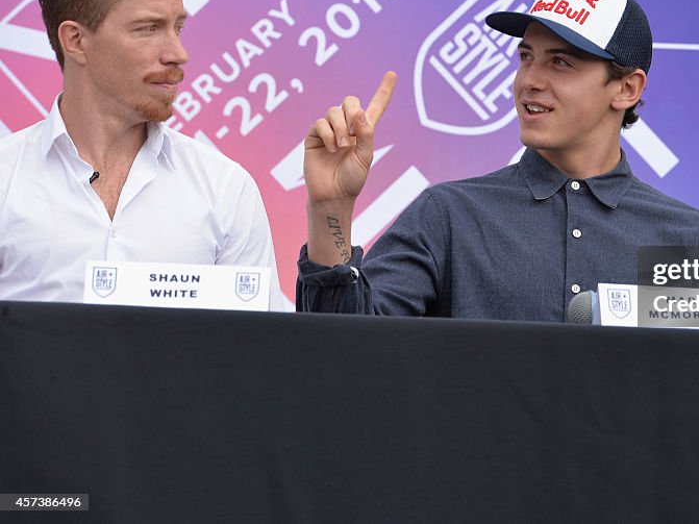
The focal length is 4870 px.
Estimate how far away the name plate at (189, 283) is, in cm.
605.2
